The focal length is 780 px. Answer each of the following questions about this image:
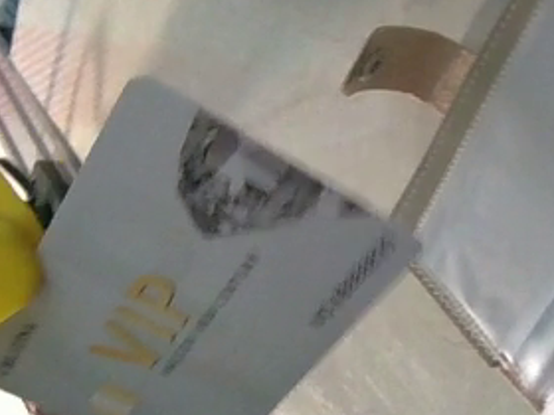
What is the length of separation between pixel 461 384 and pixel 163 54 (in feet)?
0.798

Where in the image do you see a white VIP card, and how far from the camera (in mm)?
(200, 269), 139 mm

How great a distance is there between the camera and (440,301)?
0.222 m

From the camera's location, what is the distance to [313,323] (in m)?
0.141

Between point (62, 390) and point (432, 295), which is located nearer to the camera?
point (62, 390)

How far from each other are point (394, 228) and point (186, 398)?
2.29 inches

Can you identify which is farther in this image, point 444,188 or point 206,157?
point 444,188

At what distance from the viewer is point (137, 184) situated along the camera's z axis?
5.15 inches

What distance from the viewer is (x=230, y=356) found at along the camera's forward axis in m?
0.149

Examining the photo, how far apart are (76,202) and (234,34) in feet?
0.712

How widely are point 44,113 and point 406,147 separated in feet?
1.201

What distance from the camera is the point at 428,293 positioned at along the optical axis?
0.236 meters

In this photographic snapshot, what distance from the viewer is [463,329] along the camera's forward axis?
0.710ft

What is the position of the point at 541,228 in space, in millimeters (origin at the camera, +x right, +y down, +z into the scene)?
(67, 5, 191)

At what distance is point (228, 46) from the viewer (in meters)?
0.344

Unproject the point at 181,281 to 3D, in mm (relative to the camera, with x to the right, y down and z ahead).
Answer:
(-16, 13, 141)

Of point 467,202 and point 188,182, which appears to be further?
point 467,202

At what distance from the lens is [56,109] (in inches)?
20.95
